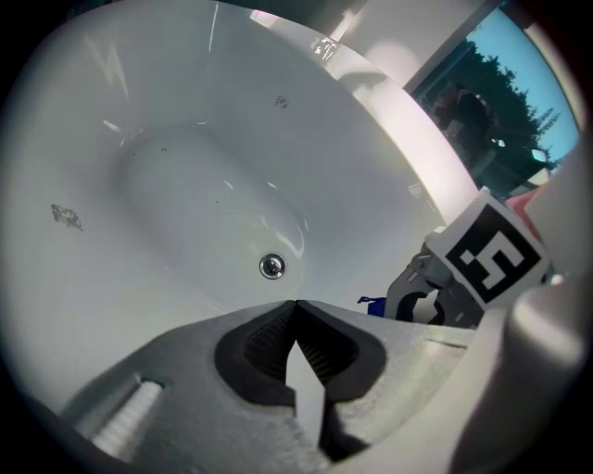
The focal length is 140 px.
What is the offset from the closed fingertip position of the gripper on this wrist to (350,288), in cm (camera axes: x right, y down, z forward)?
(13.9, 9.0, 24.1)

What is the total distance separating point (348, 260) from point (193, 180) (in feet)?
1.672

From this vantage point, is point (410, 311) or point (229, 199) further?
point (229, 199)

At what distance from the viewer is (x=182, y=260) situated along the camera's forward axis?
11.41 inches

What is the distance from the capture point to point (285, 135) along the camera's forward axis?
0.341 m

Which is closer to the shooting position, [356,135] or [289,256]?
[356,135]

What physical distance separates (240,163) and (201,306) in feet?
1.396

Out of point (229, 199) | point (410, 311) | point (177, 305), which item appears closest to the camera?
point (410, 311)

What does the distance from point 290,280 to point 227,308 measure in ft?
0.575

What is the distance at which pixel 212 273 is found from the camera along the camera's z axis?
1.016 feet

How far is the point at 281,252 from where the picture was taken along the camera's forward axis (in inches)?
15.14

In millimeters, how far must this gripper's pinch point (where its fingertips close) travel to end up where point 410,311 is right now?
157

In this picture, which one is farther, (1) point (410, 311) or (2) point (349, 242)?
(2) point (349, 242)

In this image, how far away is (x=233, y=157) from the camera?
1.315 ft

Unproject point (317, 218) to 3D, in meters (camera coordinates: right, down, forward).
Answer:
(0.060, -0.050, 0.395)

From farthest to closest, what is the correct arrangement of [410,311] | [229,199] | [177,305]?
1. [229,199]
2. [177,305]
3. [410,311]

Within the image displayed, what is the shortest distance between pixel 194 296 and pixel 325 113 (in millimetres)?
544

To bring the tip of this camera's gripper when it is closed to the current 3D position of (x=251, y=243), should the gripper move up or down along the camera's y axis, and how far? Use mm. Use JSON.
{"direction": "up", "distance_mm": 33}

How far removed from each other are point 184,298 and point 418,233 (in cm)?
57.2

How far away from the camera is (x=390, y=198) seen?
28.5cm

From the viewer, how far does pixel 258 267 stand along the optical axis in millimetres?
354

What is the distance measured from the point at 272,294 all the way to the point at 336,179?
1.118 feet

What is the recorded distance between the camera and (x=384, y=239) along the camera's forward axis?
31.5 centimetres

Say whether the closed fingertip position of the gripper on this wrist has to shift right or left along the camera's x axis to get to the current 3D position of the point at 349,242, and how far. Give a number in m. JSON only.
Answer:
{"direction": "right", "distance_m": 0.136}

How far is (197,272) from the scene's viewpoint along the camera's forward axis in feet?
0.971

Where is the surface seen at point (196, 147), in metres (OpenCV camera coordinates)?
(-0.340, -0.301, 0.373)

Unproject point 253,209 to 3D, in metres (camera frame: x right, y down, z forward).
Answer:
(-0.124, -0.075, 0.390)
